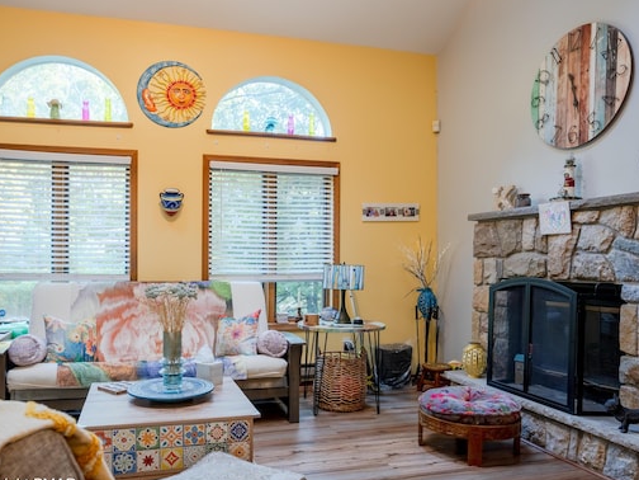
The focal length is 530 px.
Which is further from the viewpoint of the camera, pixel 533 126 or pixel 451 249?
pixel 451 249

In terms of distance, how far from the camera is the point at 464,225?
16.4 ft

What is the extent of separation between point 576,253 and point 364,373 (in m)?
1.87

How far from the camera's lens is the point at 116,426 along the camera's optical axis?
2.46 meters

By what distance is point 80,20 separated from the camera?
4.56 m

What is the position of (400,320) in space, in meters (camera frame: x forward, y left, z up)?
(5.30, -0.80, -0.80)

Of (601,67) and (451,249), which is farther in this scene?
(451,249)

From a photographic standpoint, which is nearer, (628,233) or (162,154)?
(628,233)

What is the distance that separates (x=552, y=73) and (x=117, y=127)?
3.55 m

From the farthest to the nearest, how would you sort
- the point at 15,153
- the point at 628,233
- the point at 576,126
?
the point at 15,153 > the point at 576,126 > the point at 628,233

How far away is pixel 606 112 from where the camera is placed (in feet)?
11.3

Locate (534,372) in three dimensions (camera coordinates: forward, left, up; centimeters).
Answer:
(361, -145, -90)

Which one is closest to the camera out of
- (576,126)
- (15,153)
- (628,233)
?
(628,233)

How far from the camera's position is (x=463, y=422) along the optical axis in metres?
3.22

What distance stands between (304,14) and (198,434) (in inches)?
148

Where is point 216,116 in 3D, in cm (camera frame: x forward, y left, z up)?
(492, 95, 114)

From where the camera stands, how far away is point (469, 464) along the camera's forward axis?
10.3 ft

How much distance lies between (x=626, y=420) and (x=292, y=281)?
302 centimetres

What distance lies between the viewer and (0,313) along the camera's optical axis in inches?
172

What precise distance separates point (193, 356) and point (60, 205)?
5.82ft

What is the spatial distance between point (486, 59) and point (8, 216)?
14.1 feet

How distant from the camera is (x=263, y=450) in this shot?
131 inches

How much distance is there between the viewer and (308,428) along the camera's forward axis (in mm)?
3770
